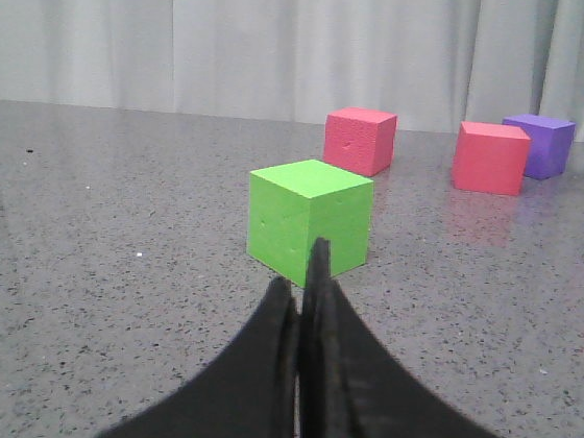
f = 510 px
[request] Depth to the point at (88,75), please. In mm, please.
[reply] Roughly 772 millimetres.
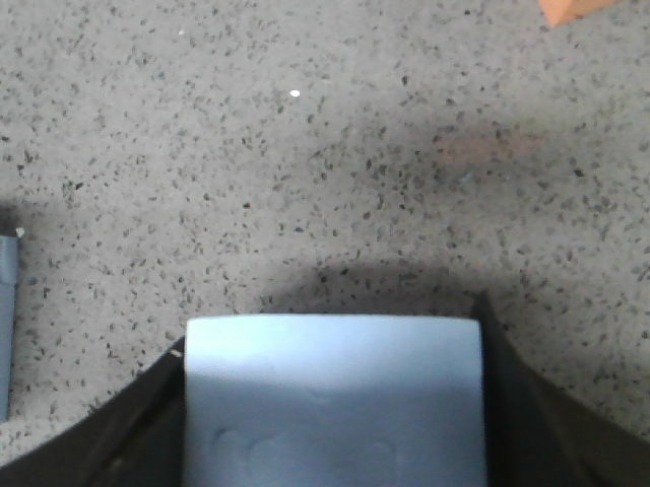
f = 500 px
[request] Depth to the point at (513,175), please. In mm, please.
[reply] Roughly 156 millimetres.
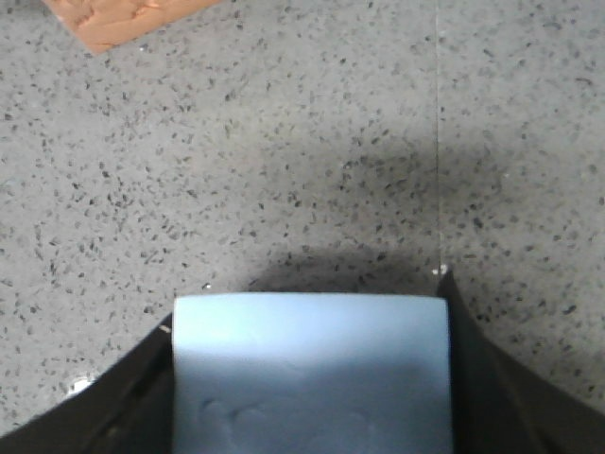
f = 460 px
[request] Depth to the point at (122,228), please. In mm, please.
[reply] Roughly 165 millimetres.
